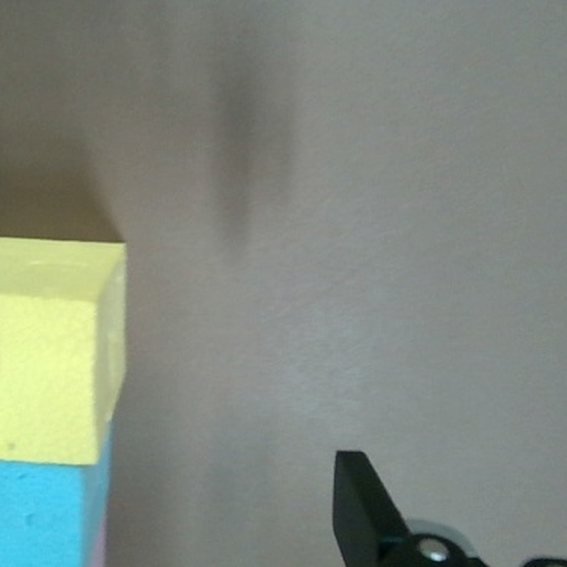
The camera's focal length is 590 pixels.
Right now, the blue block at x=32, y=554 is 2.7 in from the gripper tips.
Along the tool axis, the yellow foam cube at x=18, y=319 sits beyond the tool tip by 0.5 in.
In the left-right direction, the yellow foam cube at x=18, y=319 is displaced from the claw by 1.7 in to the left.
